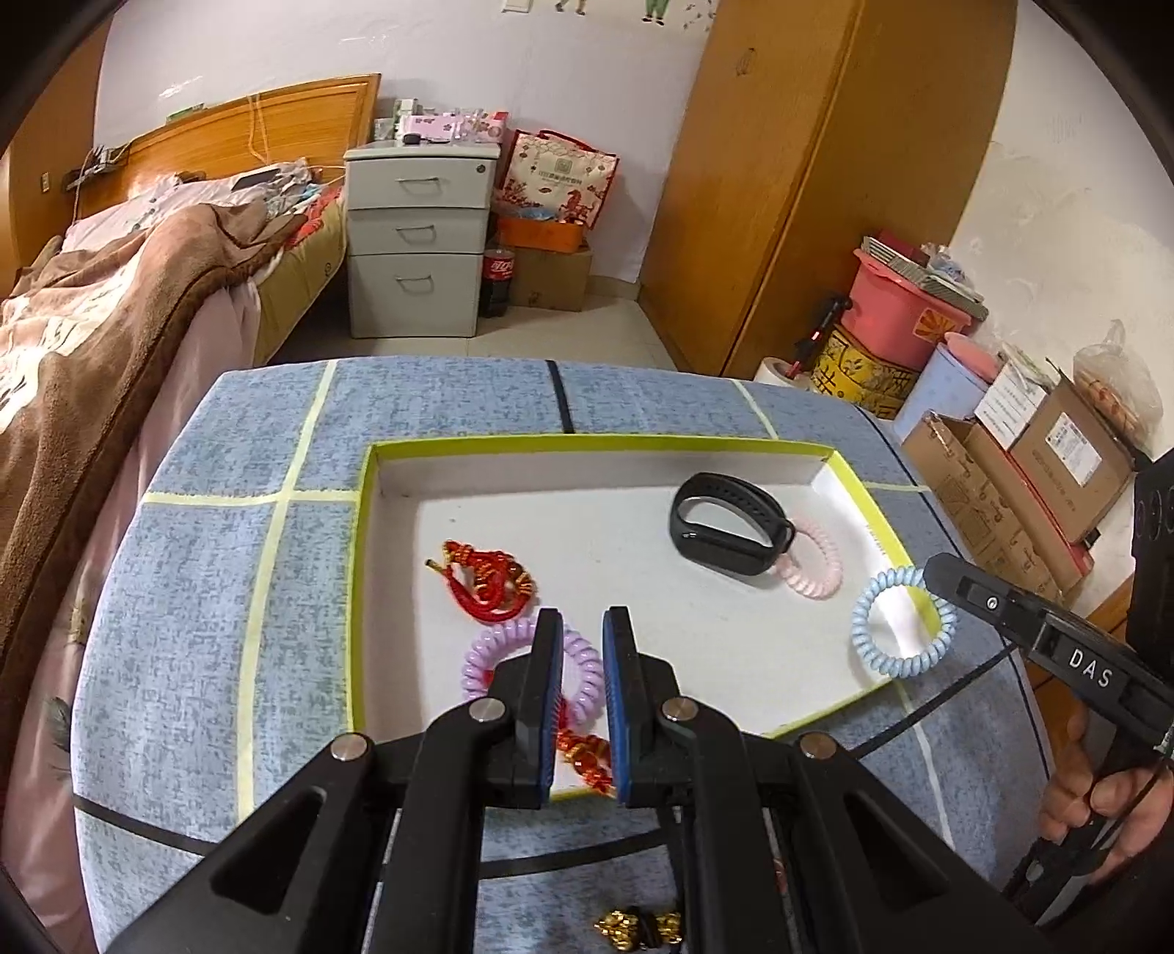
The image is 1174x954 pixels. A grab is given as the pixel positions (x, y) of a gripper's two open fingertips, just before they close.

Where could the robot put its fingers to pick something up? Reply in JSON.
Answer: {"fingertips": [[655, 493], [793, 558]]}

